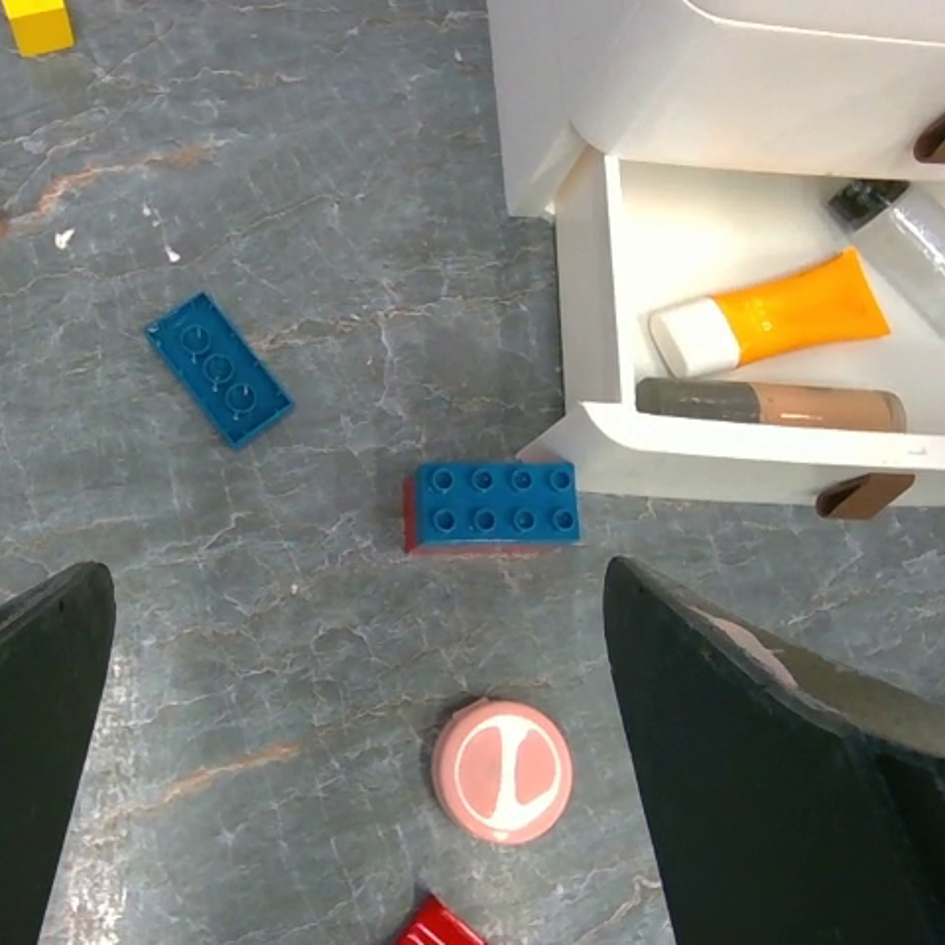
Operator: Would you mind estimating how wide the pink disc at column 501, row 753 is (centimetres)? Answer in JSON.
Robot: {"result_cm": 5.6}
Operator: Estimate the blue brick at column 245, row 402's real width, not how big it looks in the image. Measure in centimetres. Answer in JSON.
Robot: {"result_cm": 3.2}
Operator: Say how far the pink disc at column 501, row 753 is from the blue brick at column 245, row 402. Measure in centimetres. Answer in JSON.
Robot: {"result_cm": 17.8}
